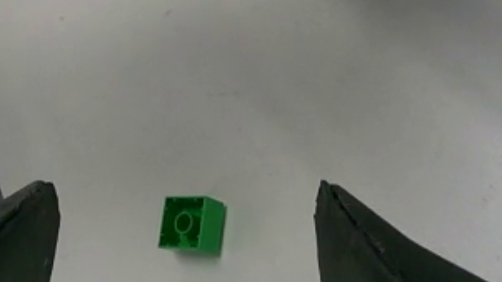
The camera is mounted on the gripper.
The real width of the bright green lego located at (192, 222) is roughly 0.039 m.
